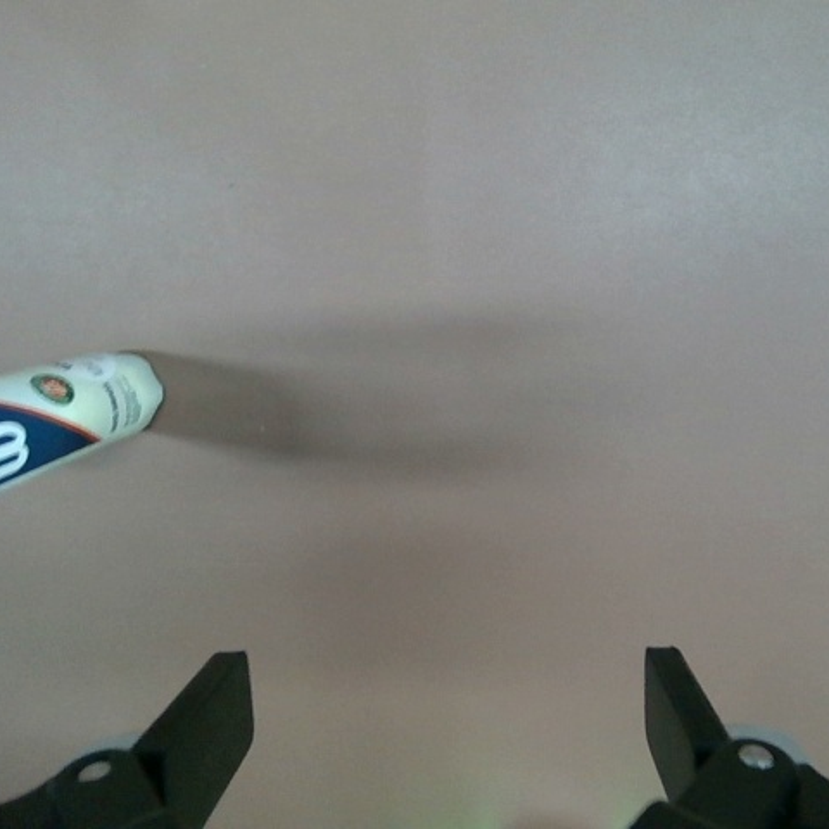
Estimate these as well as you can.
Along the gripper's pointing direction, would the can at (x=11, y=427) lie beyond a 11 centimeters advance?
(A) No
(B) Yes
B

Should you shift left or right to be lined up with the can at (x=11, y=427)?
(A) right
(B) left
B

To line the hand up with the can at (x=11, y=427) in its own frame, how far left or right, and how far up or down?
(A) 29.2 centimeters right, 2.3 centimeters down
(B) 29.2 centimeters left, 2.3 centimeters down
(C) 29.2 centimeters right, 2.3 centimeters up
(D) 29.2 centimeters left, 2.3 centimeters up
D

